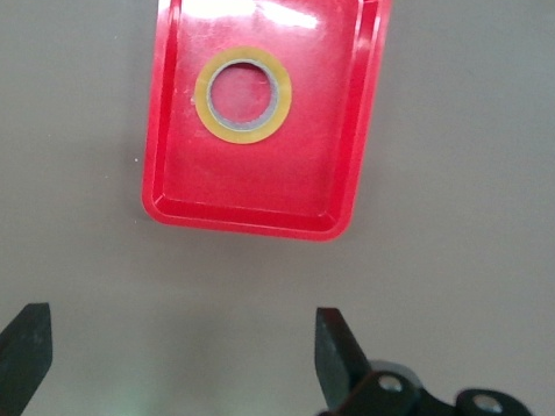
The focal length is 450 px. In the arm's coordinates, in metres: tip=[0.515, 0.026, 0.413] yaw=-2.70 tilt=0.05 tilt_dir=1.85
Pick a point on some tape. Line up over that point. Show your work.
Tape: pixel (251, 131)
Where the gripper would land: (208, 146)
Offset right in the picture ≈ 0.054 m
Offset up in the picture ≈ 0.020 m
Picture right, in the arm's axes = (cos(yaw), sin(yaw)) = (cos(-2.70), sin(-2.70)) = (-0.904, -0.427)
Picture up, in the arm's axes = (-sin(yaw), cos(yaw)) = (0.427, -0.904)
Move = offset right × picture right + offset up × picture up = 0.054 × (-0.904, -0.427) + 0.020 × (0.427, -0.904) = (-0.040, -0.041) m
New position = tip + move = (0.515, 0.026) + (-0.040, -0.041) = (0.475, -0.015) m
Length of the move = √((-0.040)² + (-0.041)²) = 0.057 m
Lined up before moving (within 0.02 m)? 0.057 ≥ 0.02, so no
